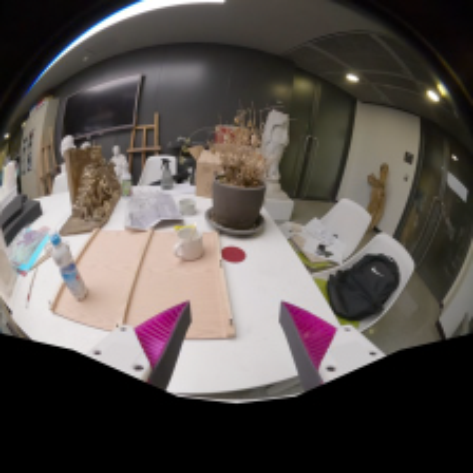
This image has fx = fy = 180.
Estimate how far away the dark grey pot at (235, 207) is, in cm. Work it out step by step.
Actual span: about 17.8 cm
Edge pixels: (214, 202), (258, 209)
Span in the image = sqrt((258 - 214)^2 + (209 - 202)^2) = 45 px
Depth = focal length * actual span / span in the image = 180 * 17.8 / 45 = 71.2 cm
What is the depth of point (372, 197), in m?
2.605
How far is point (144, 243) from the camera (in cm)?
61.1
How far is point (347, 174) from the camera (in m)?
3.458
